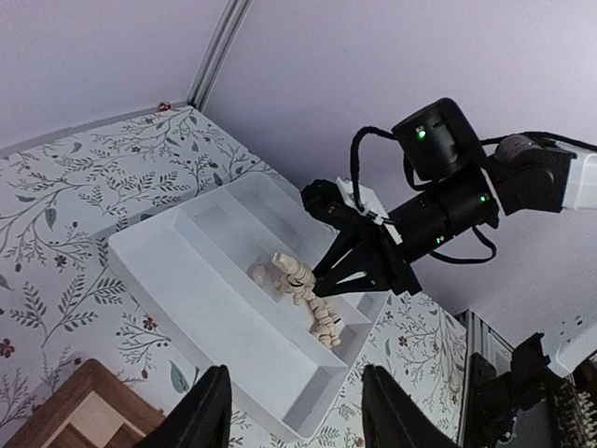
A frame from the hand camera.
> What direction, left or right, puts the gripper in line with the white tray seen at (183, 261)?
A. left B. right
A. left
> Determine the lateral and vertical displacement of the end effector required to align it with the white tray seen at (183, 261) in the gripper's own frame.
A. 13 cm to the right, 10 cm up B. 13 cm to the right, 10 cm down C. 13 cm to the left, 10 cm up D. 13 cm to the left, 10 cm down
D. 13 cm to the left, 10 cm down
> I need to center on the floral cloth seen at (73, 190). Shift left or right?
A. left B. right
A. left
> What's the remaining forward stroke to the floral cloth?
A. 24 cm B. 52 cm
A. 24 cm
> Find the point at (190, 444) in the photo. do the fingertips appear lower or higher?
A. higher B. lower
A. higher
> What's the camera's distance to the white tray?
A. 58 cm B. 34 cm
B. 34 cm
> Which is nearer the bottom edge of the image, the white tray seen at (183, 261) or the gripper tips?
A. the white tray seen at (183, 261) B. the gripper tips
B. the gripper tips
